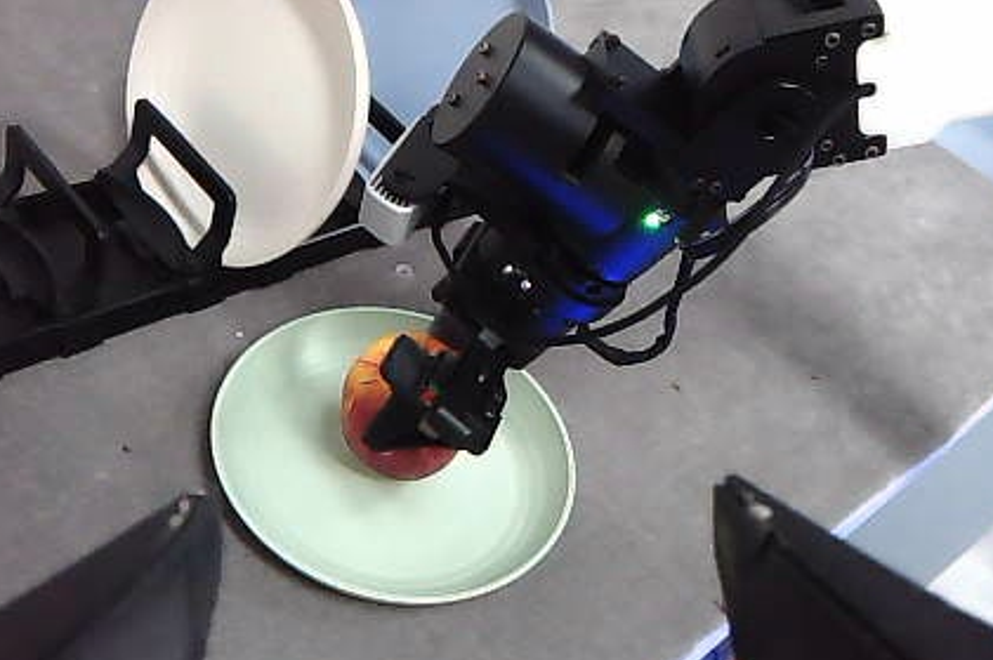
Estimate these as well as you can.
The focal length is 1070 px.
Prompt: Still short of the green plate near (x=461, y=533) after the jaws advance 57cm straight ahead? True or false?
Response: False.

Prompt: Still short of the apple near (x=366, y=392) after the jaws advance 20cm straight ahead? True or false?
Response: True.

Prompt: What's the vertical misalignment between the gripper heading and the green plate near (x=461, y=533), seen in the wrist cam? (in centimeters) Answer in a sentence.
Response: According to the wrist camera, the green plate near (x=461, y=533) sits relative to the claw's center line at 24.4cm down.

Prompt: Tell me whether the apple near (x=366, y=392) is left or right of the end effector. Answer in a sentence.
Response: Aligning the TCP with the apple near (x=366, y=392) requires a shift to the left.

